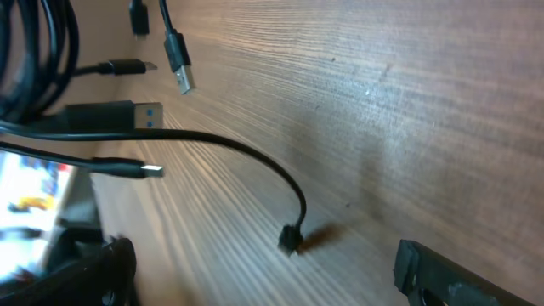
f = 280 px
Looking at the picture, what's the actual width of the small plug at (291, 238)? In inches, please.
Roughly 0.6 inches

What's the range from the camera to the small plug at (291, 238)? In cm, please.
Roughly 19.7 centimetres

